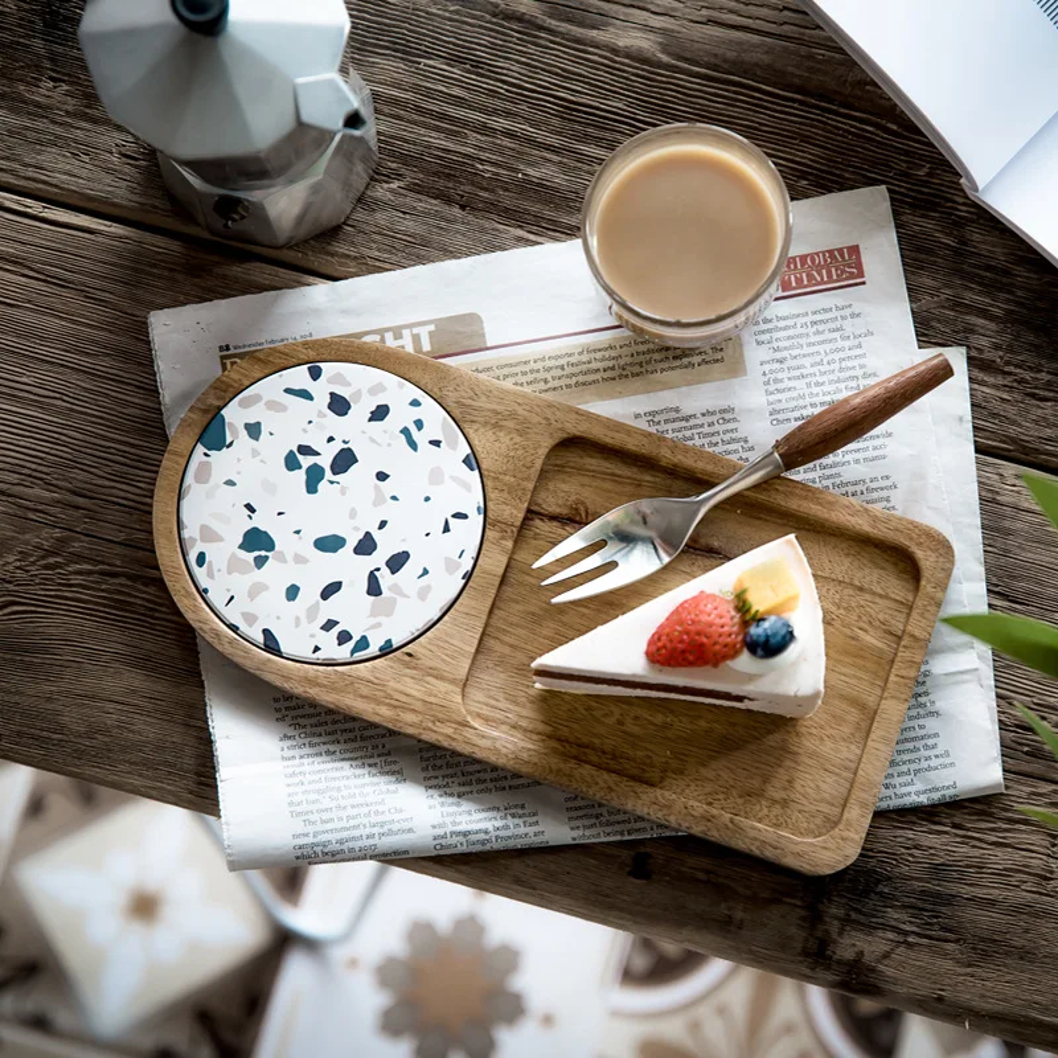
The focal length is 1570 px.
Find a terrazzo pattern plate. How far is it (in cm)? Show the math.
Pixel: (332, 512)
Edge pixels: (189, 570), (472, 454)
Span in the image = √((472 - 189)² + (570 - 454)²) = 306 px
Actual span ≈ 11.1 cm
Distance from the camera = focal length · actual span / span in the image = 1570 · 11.1 / 306 = 57.0 cm
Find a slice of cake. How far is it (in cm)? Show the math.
Pixel: (710, 642)
Edge pixels: (533, 673), (821, 618)
Span in the image = √((821 - 533)² + (673 - 618)²) = 293 px
Actual span ≈ 10.2 cm
Distance from the camera = focal length · actual span / span in the image = 1570 · 10.2 / 293 = 54.7 cm
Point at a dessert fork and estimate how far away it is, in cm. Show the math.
Pixel: (680, 516)
Edge pixels: (545, 583), (950, 365)
Span in the image = √((950 - 545)² + (583 - 365)²) = 460 px
Actual span ≈ 16.4 cm
Distance from the camera = focal length · actual span / span in the image = 1570 · 16.4 / 460 = 56.0 cm
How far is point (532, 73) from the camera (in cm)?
58.7
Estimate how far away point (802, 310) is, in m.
0.59
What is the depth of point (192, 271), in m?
0.59
